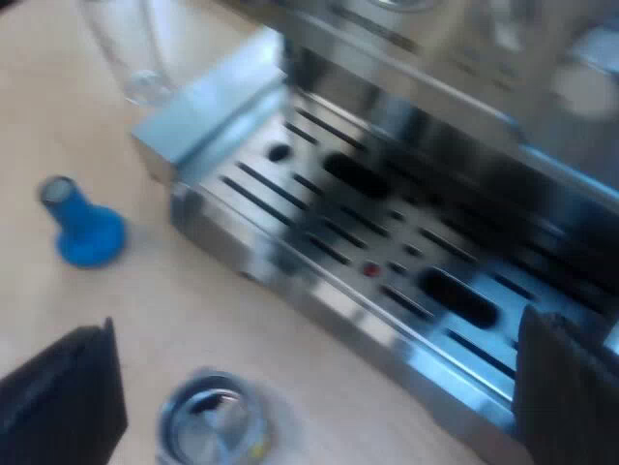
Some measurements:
A straight line from the counter at (193, 320) to the round metal cup at (212, 426) would be 8.0 cm long.
Measured in 3D, the distance from the spot at (276, 354) to the spot at (88, 242) is 16.3 cm.
Between the spot at (185, 19) and the counter at (193, 320), the one closer to the camera is the counter at (193, 320).
In this image, the depth of the round metal cup at (212, 426) is roughly 38.3 cm.
Measured from the camera, the spot at (40, 149) is 52.6 cm away.
Measured from the camera, the spot at (151, 286) is 44.5 cm away.
The depth at the spot at (88, 242) is 43.9 cm.
